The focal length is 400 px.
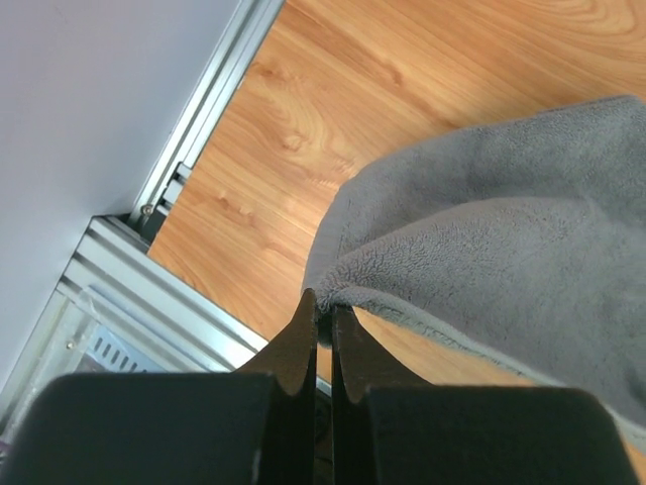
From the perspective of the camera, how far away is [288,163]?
0.345 meters

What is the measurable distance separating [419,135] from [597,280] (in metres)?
0.178

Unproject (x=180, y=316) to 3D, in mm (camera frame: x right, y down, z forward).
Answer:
(-146, 69, 382)

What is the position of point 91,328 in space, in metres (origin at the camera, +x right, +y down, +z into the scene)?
(-0.243, 0.085, 0.398)

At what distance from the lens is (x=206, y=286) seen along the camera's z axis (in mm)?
375

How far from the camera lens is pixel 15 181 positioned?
27.9 centimetres

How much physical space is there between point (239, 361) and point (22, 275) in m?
0.207

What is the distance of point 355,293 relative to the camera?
13.7 cm

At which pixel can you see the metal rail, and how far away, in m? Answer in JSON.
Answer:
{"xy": [141, 294], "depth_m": 0.385}

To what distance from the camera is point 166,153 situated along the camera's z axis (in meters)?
0.395

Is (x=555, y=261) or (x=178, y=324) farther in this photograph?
(x=178, y=324)

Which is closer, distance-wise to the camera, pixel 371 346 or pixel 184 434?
pixel 184 434

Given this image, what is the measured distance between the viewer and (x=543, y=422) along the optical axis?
0.103 feet

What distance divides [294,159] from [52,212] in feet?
0.688

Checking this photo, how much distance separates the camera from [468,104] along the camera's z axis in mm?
314

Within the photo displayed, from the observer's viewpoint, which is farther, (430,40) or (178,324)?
(178,324)

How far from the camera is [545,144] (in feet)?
0.970

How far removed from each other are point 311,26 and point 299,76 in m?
0.041
